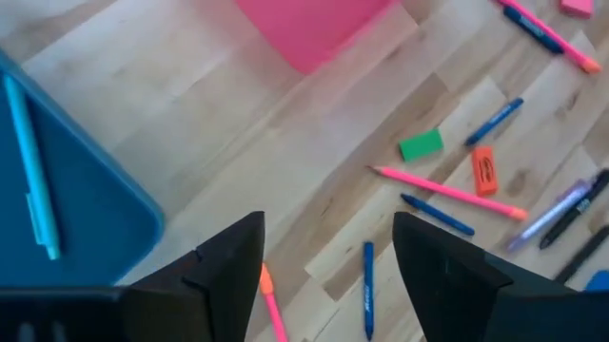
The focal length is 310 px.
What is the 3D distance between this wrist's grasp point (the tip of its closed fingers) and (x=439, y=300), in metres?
0.04

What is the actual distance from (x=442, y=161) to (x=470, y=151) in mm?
35

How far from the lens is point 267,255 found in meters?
0.26

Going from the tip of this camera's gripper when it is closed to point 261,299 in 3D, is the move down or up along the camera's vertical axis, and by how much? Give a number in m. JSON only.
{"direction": "down", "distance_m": 0.086}

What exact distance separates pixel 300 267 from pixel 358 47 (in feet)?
0.69

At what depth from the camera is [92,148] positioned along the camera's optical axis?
233mm

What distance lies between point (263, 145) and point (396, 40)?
16.9 centimetres

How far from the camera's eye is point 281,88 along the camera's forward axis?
272mm

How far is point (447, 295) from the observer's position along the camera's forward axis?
75mm

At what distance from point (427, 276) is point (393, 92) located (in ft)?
0.81

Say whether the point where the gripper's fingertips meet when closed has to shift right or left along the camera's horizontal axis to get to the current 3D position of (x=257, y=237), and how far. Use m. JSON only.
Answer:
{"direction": "left", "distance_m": 0.025}

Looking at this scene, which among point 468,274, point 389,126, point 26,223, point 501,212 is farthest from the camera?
point 501,212

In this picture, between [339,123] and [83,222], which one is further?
[339,123]

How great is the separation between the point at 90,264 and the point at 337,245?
0.20 meters

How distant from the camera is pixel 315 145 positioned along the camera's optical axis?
0.28 meters

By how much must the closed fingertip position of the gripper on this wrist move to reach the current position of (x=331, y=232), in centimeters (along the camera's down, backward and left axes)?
(3.3, -16.6, -1.2)

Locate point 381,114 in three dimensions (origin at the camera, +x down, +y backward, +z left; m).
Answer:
(-0.057, -0.293, -0.071)

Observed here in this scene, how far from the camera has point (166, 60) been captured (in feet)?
0.82

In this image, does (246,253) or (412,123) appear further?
(412,123)

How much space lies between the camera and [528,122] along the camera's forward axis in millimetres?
335

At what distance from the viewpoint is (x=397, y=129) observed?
297 millimetres

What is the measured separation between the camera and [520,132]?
332 mm

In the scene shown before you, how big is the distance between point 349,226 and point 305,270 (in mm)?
55

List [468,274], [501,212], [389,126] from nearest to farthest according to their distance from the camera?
[468,274] < [389,126] < [501,212]

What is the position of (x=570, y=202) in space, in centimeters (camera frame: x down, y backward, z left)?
(3.2, -33.9, -29.4)

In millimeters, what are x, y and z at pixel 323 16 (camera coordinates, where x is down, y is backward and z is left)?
(-146, -284, -15)

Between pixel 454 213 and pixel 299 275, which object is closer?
pixel 299 275
